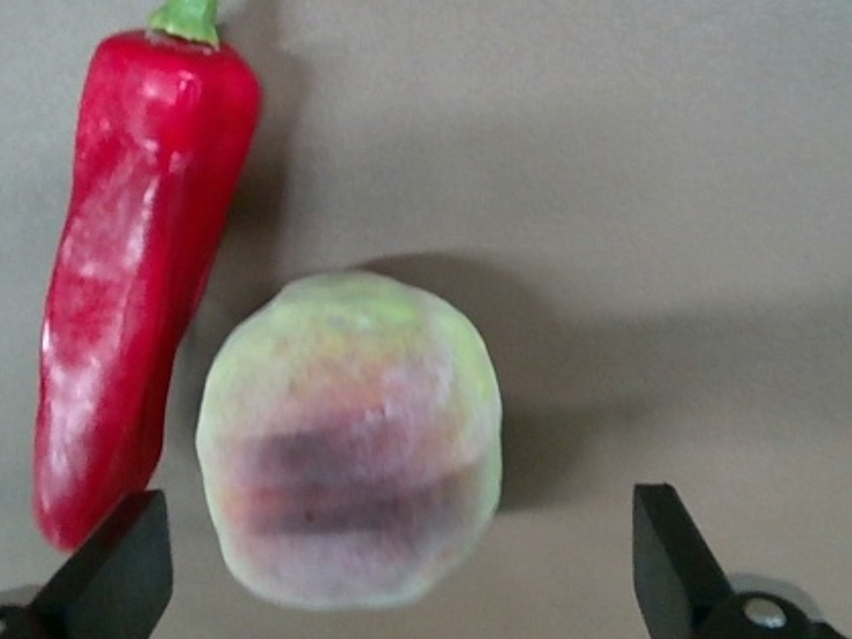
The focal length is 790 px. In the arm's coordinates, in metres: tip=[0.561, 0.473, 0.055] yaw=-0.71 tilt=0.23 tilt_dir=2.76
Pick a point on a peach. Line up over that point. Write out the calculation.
Peach: pixel (348, 430)
Going straight down, the gripper lands at: (402, 501)
Offset right in the picture ≈ -0.009 m
Offset up in the picture ≈ 0.017 m
Picture right, in the arm's axes = (cos(yaw), sin(yaw)) = (cos(-0.71), sin(-0.71)) = (0.758, -0.652)
Picture up, in the arm's axes = (-sin(yaw), cos(yaw)) = (0.652, 0.758)
Move = offset right × picture right + offset up × picture up = -0.009 × (0.758, -0.652) + 0.017 × (0.652, 0.758) = (0.004, 0.019) m
New position = tip + move = (0.561, 0.473) + (0.004, 0.019) = (0.565, 0.492) m
Distance to move = √(0.004² + 0.019²) = 0.019 m
Already lined up (within 0.02 m)? 0.019 < 0.02, so yes
